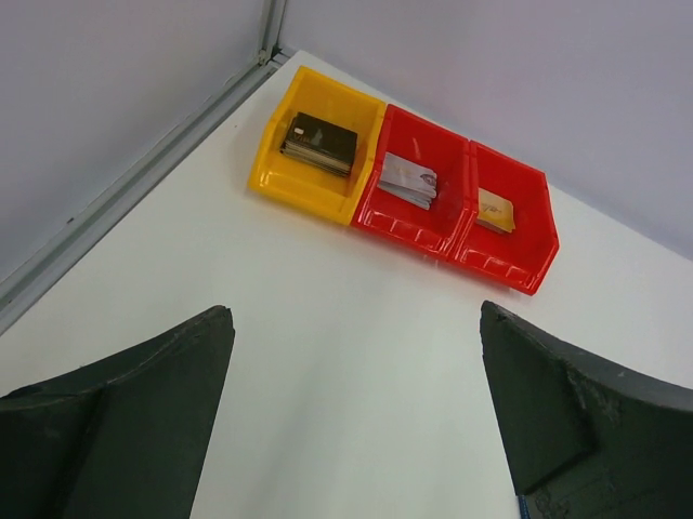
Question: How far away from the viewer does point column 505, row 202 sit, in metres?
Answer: 0.605m

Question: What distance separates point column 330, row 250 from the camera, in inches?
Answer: 18.8in

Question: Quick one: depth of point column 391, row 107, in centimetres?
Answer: 53.9cm

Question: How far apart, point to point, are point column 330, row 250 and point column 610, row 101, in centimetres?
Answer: 48.0cm

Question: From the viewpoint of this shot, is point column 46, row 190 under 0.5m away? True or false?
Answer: true

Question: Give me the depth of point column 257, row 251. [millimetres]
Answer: 444mm

